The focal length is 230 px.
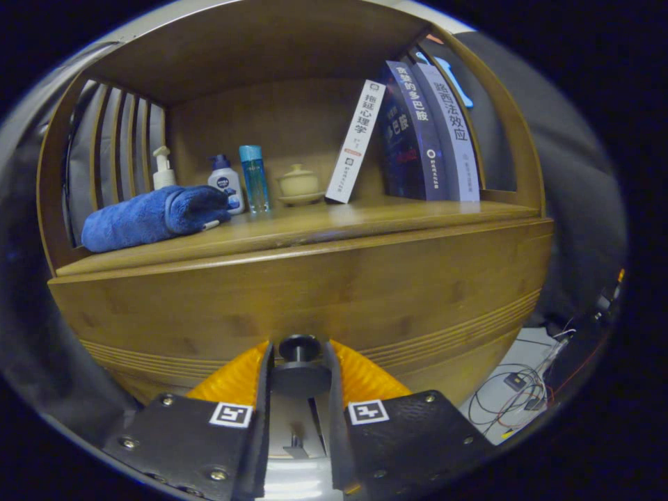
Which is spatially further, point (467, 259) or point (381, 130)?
point (381, 130)

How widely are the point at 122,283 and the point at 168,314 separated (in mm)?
45

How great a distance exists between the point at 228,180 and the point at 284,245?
1.080 feet

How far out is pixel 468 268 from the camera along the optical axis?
0.153m

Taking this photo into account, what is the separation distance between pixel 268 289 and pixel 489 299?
7.29 inches

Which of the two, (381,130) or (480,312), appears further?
(381,130)

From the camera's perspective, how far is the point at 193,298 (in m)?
0.123

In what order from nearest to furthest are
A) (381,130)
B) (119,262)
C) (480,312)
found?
(119,262) < (480,312) < (381,130)

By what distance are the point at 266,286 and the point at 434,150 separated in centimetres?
28.2

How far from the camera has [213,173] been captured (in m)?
0.367

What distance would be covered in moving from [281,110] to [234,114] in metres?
0.106

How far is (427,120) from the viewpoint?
24.4 centimetres

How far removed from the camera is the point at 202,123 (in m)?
0.379

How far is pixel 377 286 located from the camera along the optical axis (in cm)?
14.2

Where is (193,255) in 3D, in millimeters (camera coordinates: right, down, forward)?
(-91, 3, 128)

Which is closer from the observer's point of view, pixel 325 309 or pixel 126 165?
pixel 325 309

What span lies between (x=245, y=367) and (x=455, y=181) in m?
0.304

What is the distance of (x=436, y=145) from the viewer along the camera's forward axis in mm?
255

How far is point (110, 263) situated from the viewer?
12.2 centimetres

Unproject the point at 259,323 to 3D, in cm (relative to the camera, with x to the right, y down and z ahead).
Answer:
(-4.7, 5.5, 13.5)

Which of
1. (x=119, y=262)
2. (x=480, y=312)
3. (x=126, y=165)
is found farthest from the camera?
(x=126, y=165)

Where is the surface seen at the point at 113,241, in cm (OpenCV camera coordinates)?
(-23.8, -1.5, 16.1)

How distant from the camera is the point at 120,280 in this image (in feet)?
0.353
